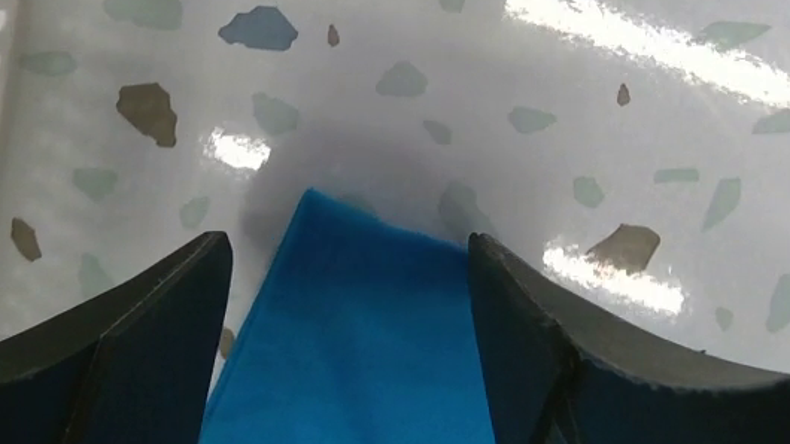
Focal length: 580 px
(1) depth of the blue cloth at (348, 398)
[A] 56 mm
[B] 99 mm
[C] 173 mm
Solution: [C]
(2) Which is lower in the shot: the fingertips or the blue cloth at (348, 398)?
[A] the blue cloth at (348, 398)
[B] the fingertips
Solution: [A]
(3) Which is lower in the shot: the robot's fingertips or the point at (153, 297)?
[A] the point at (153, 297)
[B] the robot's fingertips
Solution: [A]
